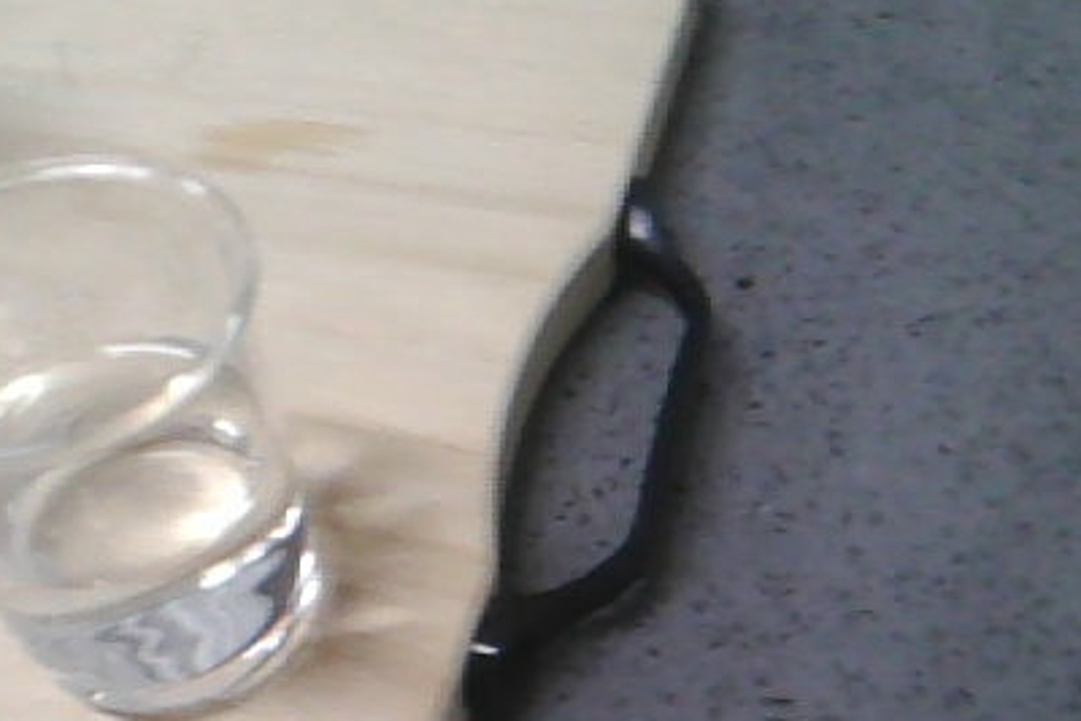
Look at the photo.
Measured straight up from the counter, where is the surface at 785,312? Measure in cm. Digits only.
0
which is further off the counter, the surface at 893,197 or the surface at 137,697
surface at 137,697
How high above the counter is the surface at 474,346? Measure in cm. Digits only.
2
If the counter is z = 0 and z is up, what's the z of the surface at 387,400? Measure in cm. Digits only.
2
